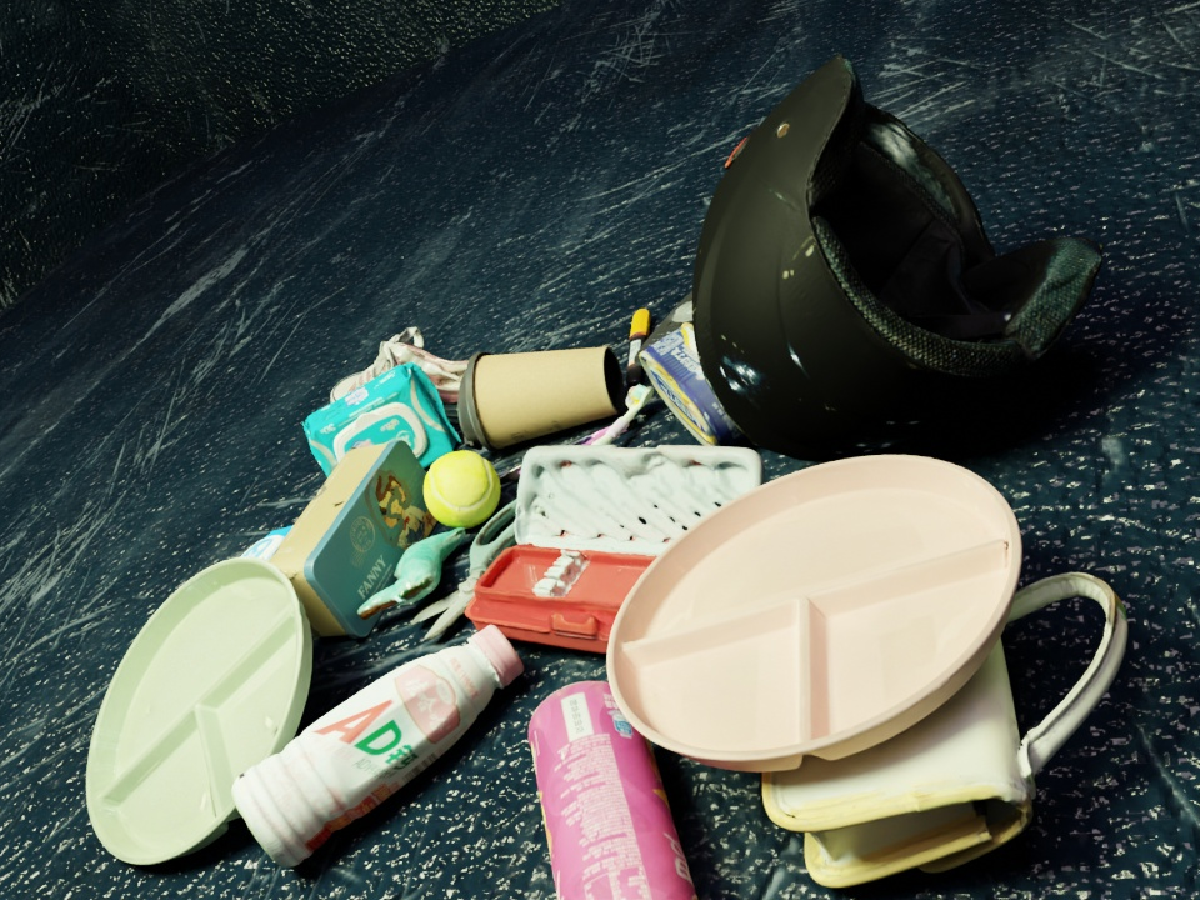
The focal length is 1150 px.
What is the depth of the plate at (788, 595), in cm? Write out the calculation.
Edges: (618, 705), (1018, 525)
Physical size parallel to the image plane ≈ 23.4 cm
Apparent size = √((1018 − 618)² + (705 − 525)²) = 439 px
Depth = focal length × physical size ÷ apparent size = 1150 × 23.4 ÷ 439 = 61.3 cm
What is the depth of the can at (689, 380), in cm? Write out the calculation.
Edges: (659, 334), (714, 445)
Physical size parallel to the image plane ≈ 9.9 cm
Apparent size = √((714 − 659)² + (445 − 334)²) = 124 px
Depth = focal length × physical size ÷ apparent size = 1150 × 9.9 ÷ 124 = 91.8 cm
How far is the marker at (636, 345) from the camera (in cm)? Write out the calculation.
Edges: (643, 307), (632, 385)
Physical size parallel to the image plane ≈ 7.5 cm
Apparent size = √((643 − 632)² + (385 − 307)²) = 79 px
Depth = focal length × physical size ÷ apparent size = 1150 × 7.5 ÷ 79 = 109.2 cm
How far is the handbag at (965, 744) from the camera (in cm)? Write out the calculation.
Edges: (804, 862), (1126, 629)
Physical size parallel to the image plane ≈ 19.7 cm
Apparent size = √((1126 − 804)² + (862 − 629)²) = 397 px
Depth = focal length × physical size ÷ apparent size = 1150 × 19.7 ÷ 397 = 57.1 cm
